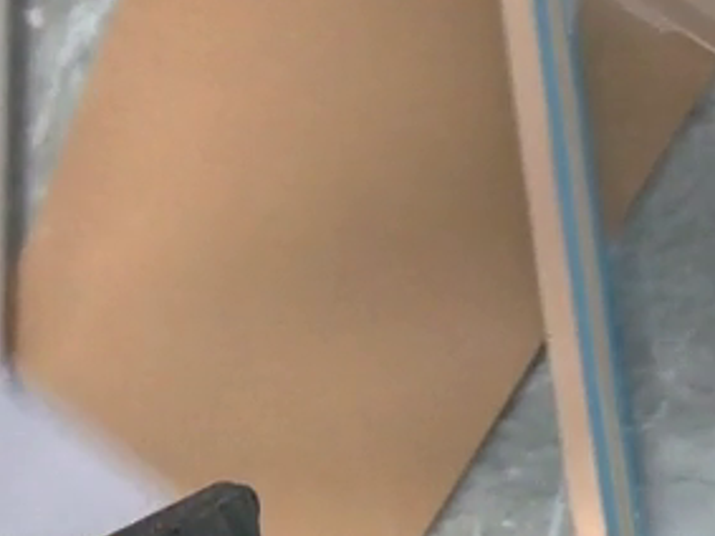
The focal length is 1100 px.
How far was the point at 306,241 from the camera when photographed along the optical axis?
21.02 inches

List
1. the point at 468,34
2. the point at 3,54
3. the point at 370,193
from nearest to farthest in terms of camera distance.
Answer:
the point at 468,34 → the point at 370,193 → the point at 3,54

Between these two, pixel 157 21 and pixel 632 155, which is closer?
pixel 632 155

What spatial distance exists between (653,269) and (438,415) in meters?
0.122

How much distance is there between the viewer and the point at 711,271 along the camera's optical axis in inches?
15.77

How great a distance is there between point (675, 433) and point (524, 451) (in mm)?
72

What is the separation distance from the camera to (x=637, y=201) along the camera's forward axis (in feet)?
1.377

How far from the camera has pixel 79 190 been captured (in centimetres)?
64.3

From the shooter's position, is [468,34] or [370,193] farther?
[370,193]

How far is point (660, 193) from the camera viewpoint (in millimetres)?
415

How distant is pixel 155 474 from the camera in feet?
2.011

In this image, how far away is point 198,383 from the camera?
23.13 inches

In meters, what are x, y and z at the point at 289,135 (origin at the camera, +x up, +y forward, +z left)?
(0.061, 0.539, 0.028)

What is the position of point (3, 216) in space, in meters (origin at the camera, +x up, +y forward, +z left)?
(0.027, 0.679, 0.191)

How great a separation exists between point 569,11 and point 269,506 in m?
0.279

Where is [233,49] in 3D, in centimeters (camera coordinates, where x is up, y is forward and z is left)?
(10.3, 56.2, 5.5)

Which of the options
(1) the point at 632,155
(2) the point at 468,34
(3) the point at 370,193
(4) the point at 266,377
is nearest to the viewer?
(1) the point at 632,155

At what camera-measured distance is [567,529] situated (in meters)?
0.447

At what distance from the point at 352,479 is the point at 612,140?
20.3 centimetres

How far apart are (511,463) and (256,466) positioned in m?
0.147

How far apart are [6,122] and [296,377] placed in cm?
24.9

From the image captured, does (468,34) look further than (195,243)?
No

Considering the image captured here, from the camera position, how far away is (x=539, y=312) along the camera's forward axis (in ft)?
1.477
